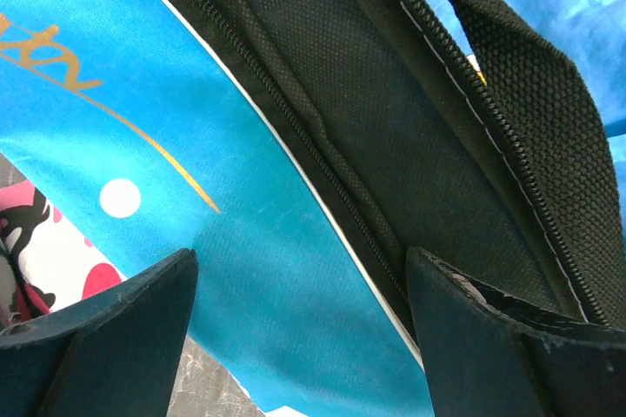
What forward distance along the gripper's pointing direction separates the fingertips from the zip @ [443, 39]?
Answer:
0.015 meters
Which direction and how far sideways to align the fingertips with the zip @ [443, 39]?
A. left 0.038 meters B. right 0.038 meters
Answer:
B.
